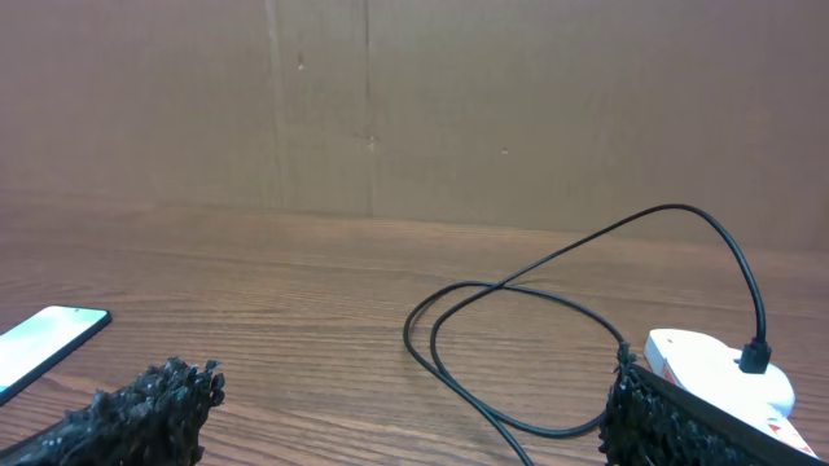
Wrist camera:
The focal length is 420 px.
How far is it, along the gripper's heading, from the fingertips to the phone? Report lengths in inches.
9.5 in

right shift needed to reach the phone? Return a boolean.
false

